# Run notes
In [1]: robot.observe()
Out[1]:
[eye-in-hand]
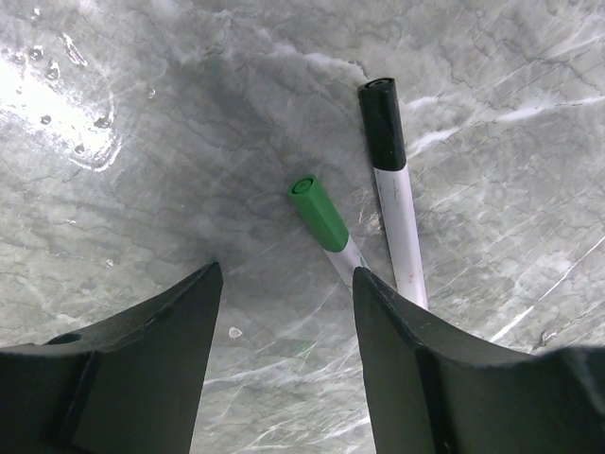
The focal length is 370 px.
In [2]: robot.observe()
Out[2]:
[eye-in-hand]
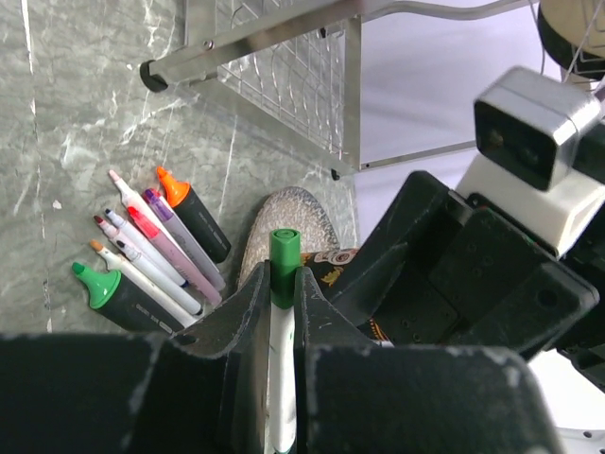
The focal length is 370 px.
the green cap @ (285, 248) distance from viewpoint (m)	0.138
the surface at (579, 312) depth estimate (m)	0.137
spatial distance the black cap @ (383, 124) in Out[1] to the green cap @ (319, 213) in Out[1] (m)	0.038
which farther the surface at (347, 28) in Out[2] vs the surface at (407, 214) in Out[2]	surface at (347, 28) in Out[2]
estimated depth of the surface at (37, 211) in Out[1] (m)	0.123
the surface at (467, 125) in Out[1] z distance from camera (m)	0.143
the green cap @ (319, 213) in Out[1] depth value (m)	0.138
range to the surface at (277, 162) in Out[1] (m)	0.133
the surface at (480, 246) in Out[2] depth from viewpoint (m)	0.174
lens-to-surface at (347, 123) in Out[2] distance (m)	0.619
